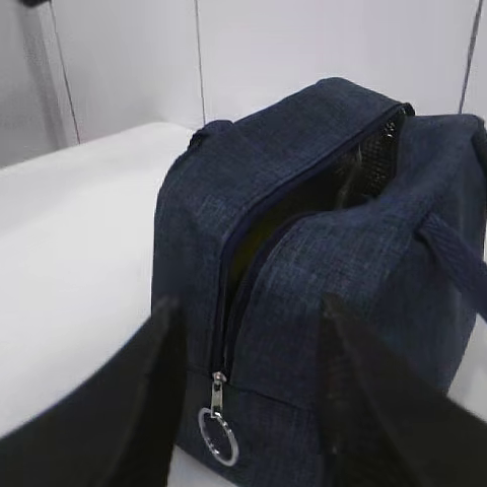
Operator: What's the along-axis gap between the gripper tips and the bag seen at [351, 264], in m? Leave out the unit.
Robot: 0.066
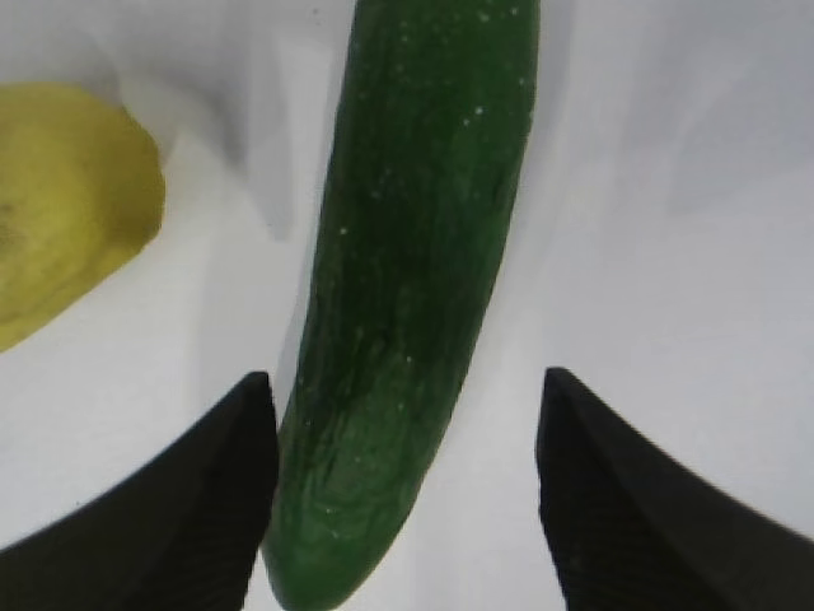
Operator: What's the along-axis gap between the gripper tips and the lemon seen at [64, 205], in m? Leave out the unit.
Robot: 0.018
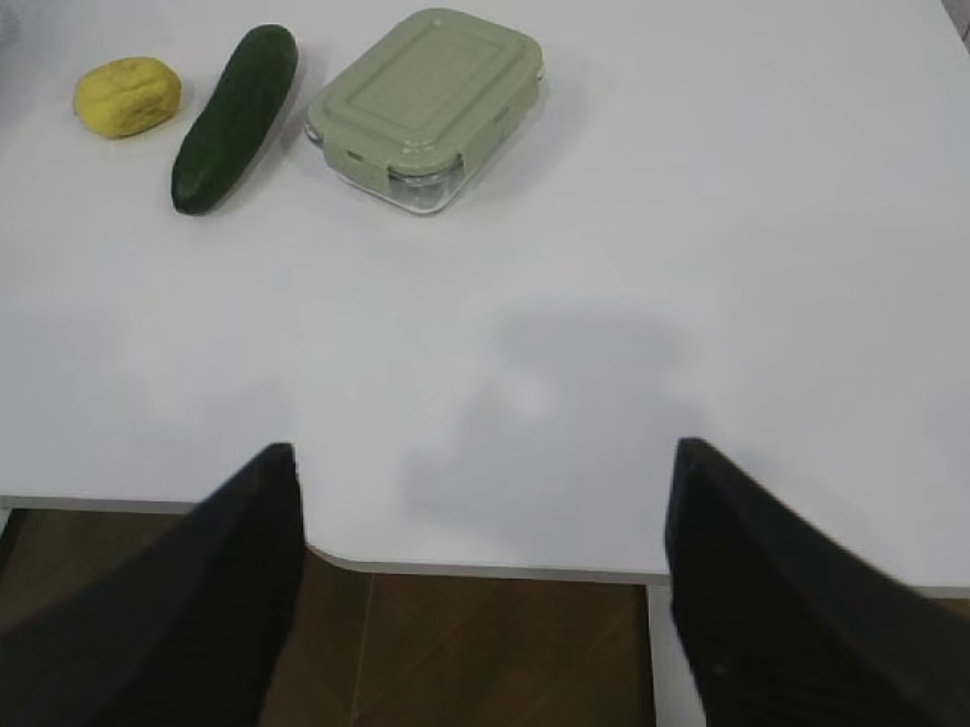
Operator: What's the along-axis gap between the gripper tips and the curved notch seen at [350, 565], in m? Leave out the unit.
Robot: 0.172
